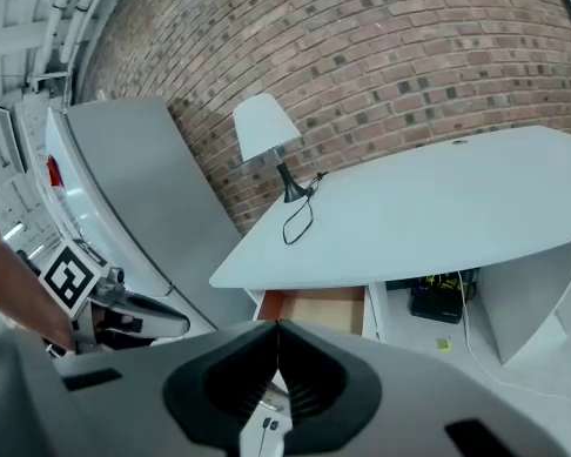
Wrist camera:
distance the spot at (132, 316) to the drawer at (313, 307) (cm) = 44.4
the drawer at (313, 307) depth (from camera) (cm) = 48.9
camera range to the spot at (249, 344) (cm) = 7.0
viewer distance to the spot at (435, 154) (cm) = 44.6
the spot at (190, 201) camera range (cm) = 79.2
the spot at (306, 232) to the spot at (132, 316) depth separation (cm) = 24.5
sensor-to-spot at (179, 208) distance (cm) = 72.8
